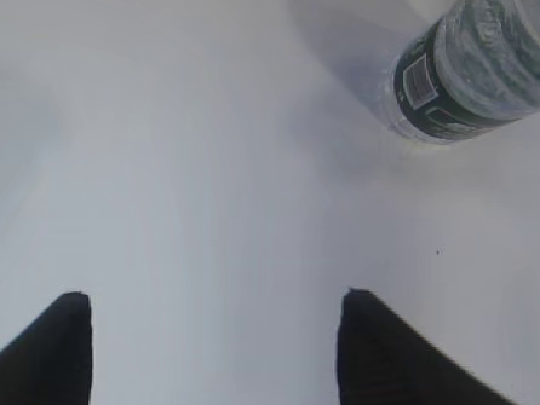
1. What move in the plane normal to the approach direction makes the tool tip face the bottle @ (506, 53) head-on in cm? Reply in plain English.
The move is 11.1cm right and 3.6cm up.
2. if the hand moves 6cm straight ahead, does it still fall short of the bottle @ (506, 53)
(Y/N)
Y.
